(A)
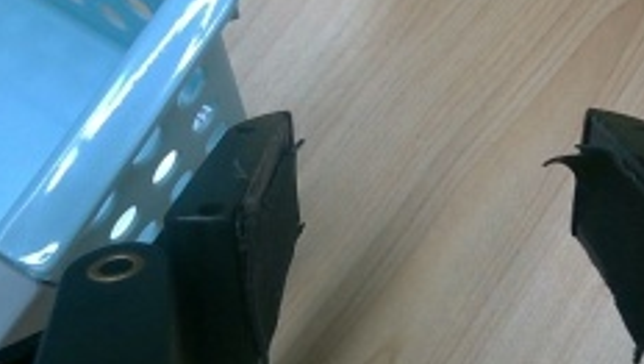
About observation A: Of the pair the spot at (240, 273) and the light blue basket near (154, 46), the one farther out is the light blue basket near (154, 46).
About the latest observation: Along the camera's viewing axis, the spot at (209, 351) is 8.3 centimetres out.
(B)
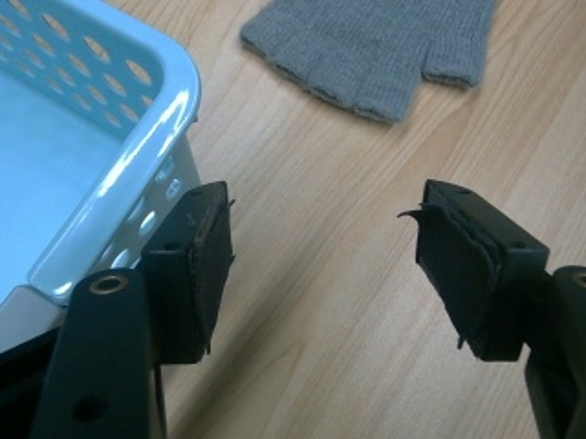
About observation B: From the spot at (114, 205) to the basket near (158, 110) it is 2.5 centimetres.
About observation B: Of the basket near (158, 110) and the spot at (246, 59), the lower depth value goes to the basket near (158, 110).
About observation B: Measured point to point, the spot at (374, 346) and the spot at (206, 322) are 9.8 centimetres apart.
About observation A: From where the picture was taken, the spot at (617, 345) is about 16.0 centimetres away.
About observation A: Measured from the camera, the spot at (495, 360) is 16.1 centimetres away.
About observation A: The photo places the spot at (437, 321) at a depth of 16.5 centimetres.
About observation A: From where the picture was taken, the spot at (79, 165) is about 9.4 centimetres away.
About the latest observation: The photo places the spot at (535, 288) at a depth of 7.5 centimetres.
